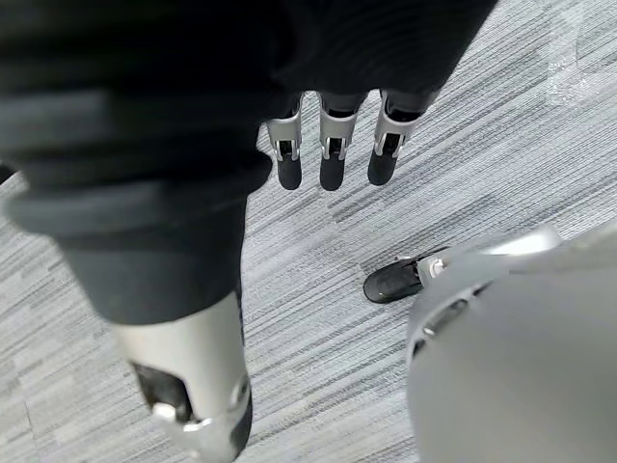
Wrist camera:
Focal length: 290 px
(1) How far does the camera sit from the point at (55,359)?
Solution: about 70.4 cm
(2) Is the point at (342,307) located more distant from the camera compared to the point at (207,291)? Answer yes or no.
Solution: yes
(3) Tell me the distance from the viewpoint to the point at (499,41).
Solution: about 55.4 cm
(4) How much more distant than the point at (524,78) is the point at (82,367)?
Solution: about 14.8 cm
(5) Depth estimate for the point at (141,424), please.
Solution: about 62.5 cm
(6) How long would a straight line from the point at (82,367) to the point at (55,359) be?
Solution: about 8.8 cm
